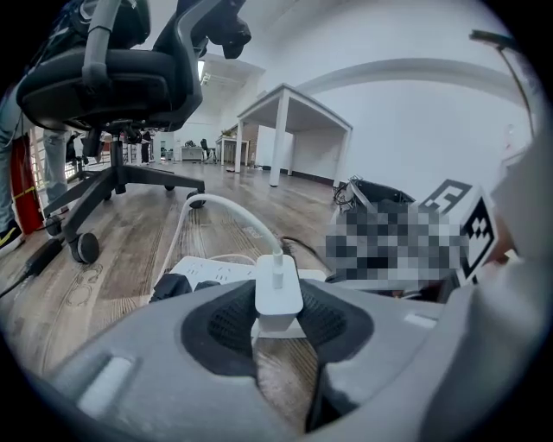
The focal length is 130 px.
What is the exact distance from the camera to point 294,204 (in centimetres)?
62.1

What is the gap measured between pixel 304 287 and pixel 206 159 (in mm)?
4643

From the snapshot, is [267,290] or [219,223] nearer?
[267,290]

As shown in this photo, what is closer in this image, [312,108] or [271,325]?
[271,325]

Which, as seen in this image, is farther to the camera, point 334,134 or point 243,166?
point 243,166

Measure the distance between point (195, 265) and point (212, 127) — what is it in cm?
671.2

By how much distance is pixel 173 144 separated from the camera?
427.3 centimetres

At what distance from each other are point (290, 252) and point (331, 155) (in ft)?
5.439

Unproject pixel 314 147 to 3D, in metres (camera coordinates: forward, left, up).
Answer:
(1.690, -0.557, 1.028)

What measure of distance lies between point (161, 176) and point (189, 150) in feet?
19.707

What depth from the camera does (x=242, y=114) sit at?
4.185 ft

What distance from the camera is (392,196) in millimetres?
540

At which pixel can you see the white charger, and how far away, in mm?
[279, 293], 82 mm

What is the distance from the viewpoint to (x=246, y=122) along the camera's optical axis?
4.648 feet

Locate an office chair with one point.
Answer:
(130,78)

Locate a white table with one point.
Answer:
(289, 113)

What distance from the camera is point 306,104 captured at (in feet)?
2.673

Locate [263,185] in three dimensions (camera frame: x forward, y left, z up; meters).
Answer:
(1.004, 0.095, 0.265)

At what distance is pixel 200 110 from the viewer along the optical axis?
4.092m

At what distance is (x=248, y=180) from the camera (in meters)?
1.108
